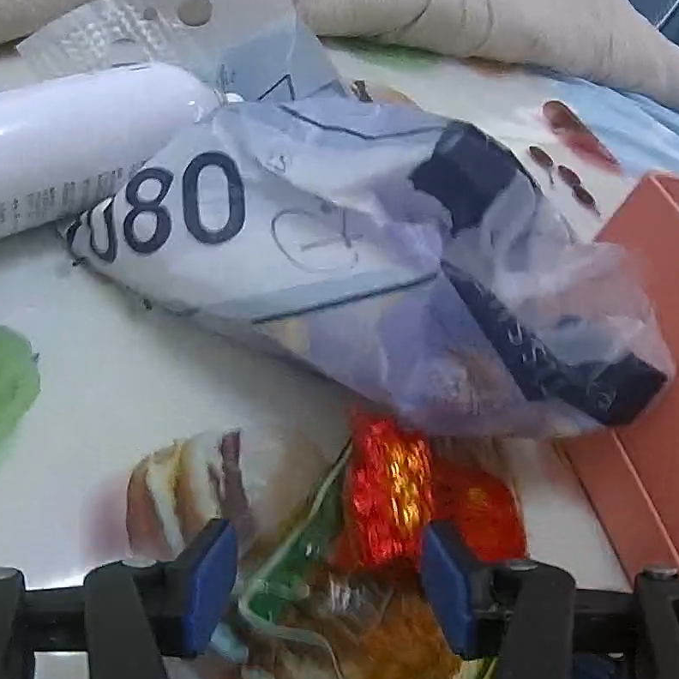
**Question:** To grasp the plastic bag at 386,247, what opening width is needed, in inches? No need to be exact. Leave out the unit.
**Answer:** 4

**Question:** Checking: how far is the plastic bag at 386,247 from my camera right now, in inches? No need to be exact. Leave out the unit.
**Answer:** 8

